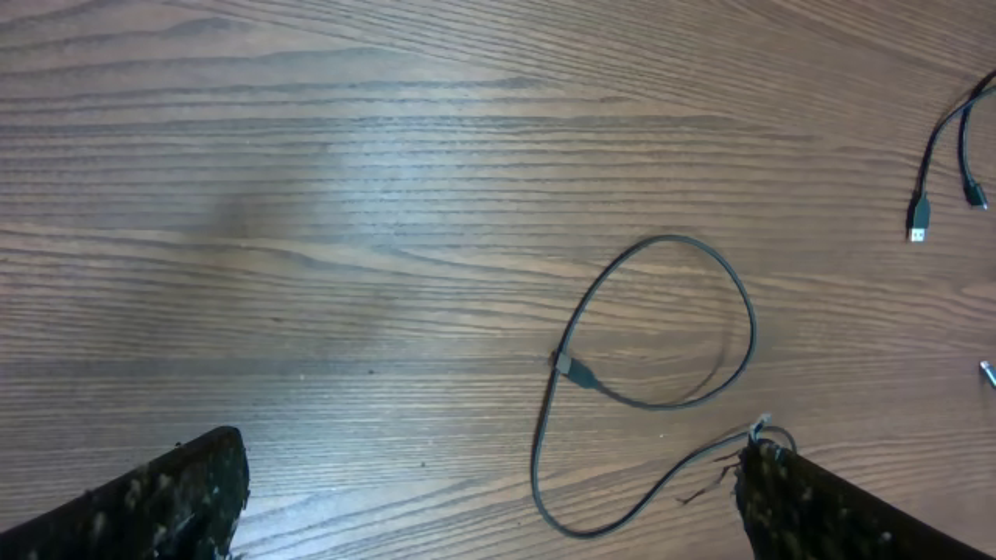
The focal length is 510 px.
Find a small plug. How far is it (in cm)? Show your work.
Position in the image: (918, 220)
Opposite edges: (918, 193), (918, 241)
Apparent size = 241 - 193 = 48 px
Actual size ≈ 4.7 cm
Depth = focal length × actual size / apparent size = 510 × 4.7 / 48 = 49.9 cm
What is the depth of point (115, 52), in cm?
26.1
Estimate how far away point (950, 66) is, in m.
0.477
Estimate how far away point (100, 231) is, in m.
0.270
